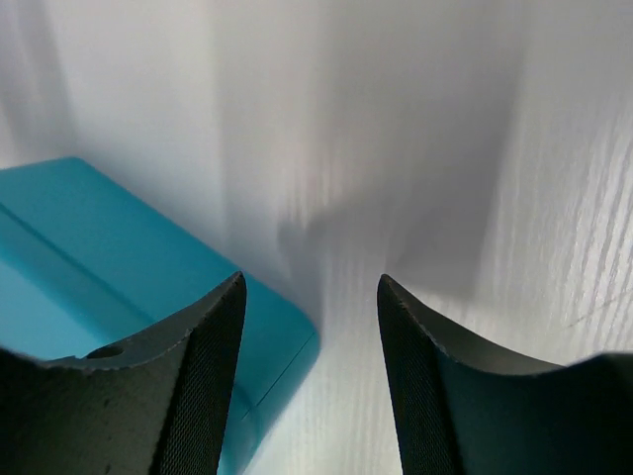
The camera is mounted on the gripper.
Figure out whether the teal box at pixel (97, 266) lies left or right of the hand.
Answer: Left.
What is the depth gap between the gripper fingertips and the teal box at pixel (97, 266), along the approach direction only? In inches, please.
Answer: Approximately 0.4 inches.
